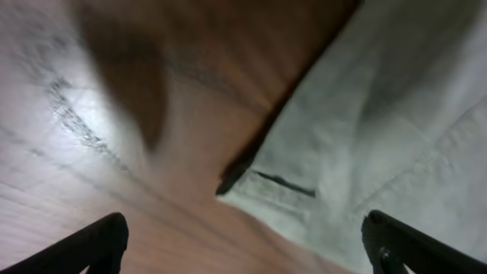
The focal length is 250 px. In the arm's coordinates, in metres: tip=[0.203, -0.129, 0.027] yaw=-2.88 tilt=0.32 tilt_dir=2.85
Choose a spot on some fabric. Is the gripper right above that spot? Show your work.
Fabric: pixel (374, 145)
Spot straight below the gripper: (223, 160)
Offset right in the image ≈ 0.092 m
Offset up in the image ≈ -0.007 m (as if seen from straight overhead; perspective puts the point's pixel above the landing spot)
Image right, in the arm's axes = (cos(yaw), sin(yaw)) = (cos(-2.88), sin(-2.88)) = (-0.966, -0.259)
Image up, in the arm's axes = (-sin(yaw), cos(yaw)) = (0.259, -0.966)
Move = offset right * image right + offset up * image up = 0.092 * (-0.966, -0.259) + (-0.007) * (0.259, -0.966) = (-0.091, -0.017) m
New position = tip + move = (0.203, -0.129) + (-0.091, -0.017) = (0.112, -0.146) m
Length of the move = sqrt((-0.091)^2 + (-0.017)^2) = 0.093 m
Lined up (within 0.02 m)? 0.093 >= 0.02, so no
